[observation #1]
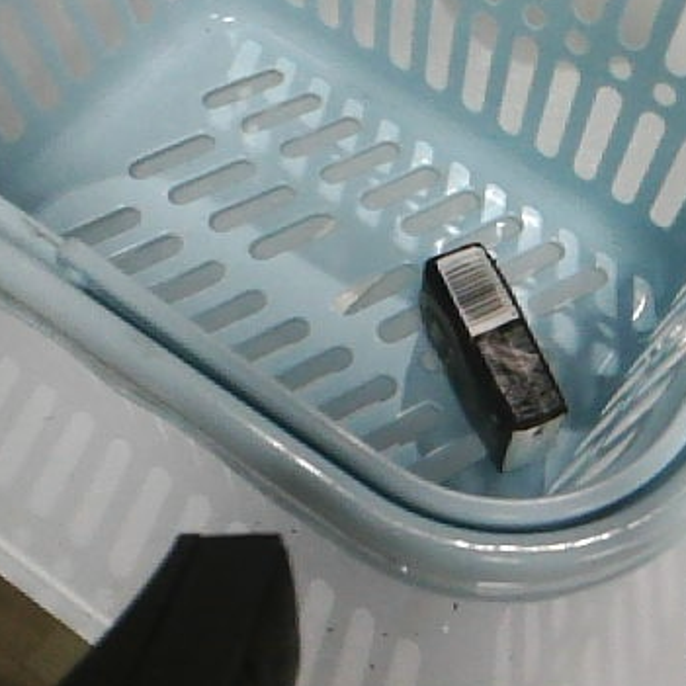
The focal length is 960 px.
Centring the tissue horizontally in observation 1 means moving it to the left.
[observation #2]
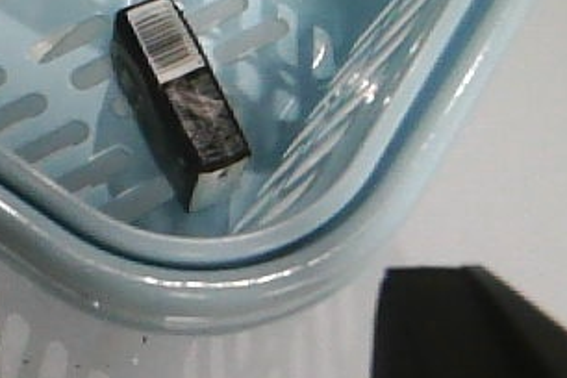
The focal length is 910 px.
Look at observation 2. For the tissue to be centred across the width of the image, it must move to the right.
